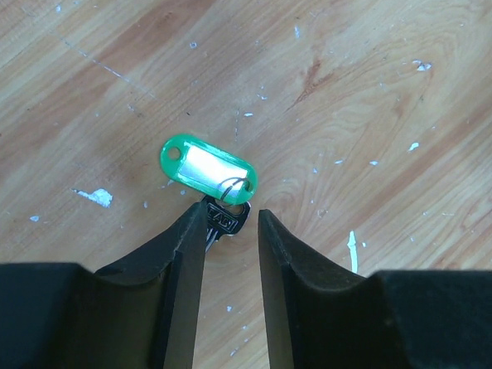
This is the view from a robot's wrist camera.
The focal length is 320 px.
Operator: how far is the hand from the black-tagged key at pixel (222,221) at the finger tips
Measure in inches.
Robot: 0.5 inches
